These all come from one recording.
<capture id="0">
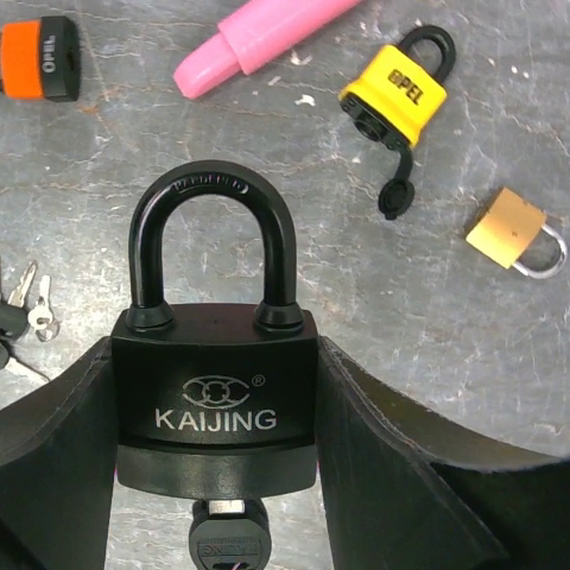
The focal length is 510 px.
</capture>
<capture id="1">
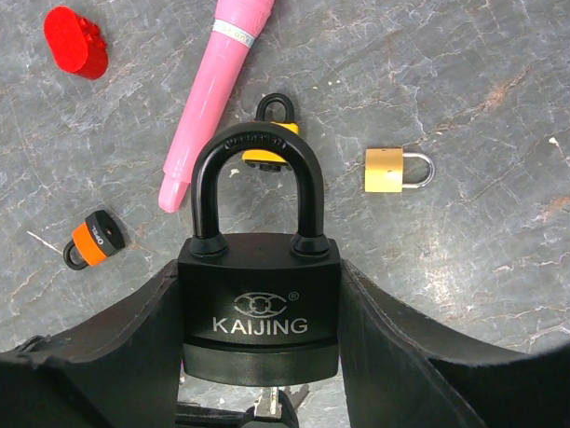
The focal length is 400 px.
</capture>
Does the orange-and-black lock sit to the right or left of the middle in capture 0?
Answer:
left
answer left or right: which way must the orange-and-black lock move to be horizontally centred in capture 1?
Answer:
right
